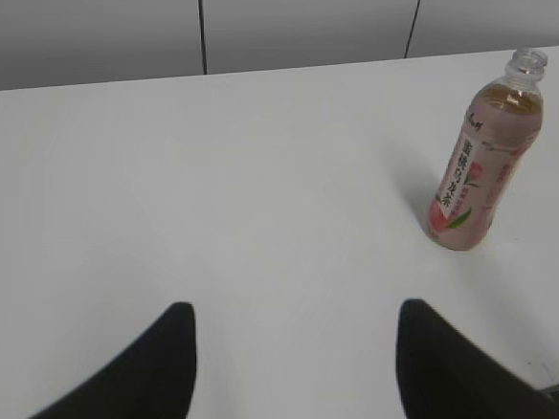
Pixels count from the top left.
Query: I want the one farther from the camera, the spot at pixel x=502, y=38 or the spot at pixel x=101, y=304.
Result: the spot at pixel x=502, y=38
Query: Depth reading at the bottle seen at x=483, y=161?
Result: 42.4 cm
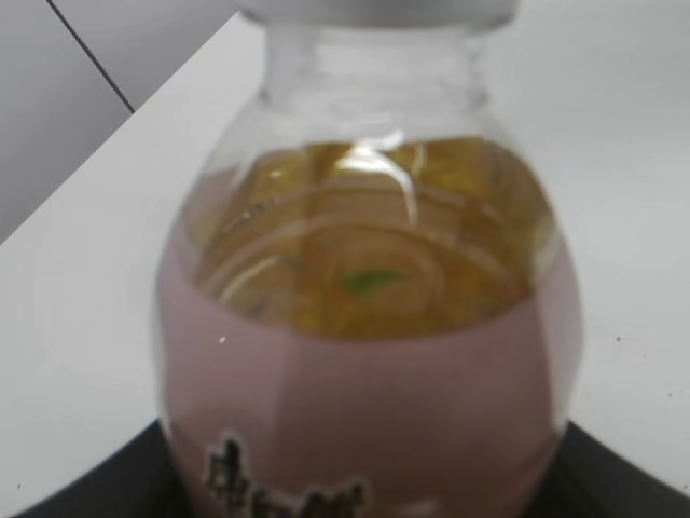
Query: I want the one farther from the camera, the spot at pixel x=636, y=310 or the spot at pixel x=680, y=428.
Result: the spot at pixel x=636, y=310
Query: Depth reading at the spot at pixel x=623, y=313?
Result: 22.6 cm
